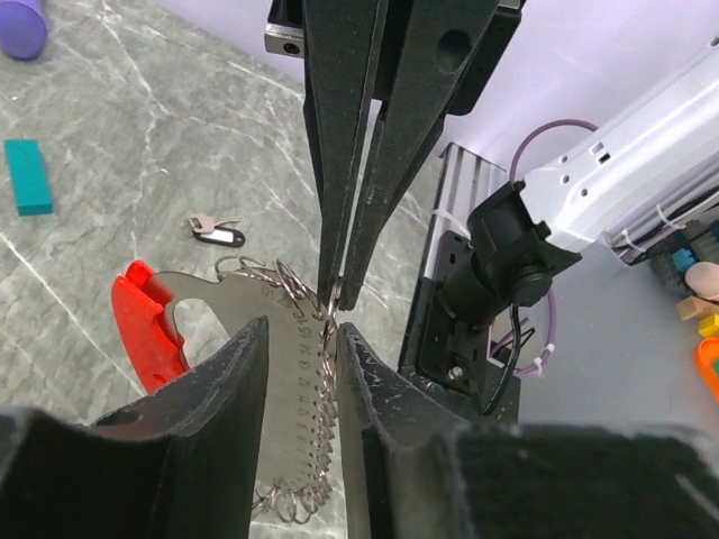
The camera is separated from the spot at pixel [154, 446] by 4.8 cm.
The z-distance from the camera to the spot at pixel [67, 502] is 3.7 cm.
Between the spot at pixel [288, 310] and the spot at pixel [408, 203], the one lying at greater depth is the spot at pixel [408, 203].
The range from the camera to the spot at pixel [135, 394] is 33.5 cm.
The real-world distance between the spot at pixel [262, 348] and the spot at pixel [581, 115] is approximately 63.8 cm.
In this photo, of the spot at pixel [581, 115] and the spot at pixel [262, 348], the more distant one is the spot at pixel [581, 115].
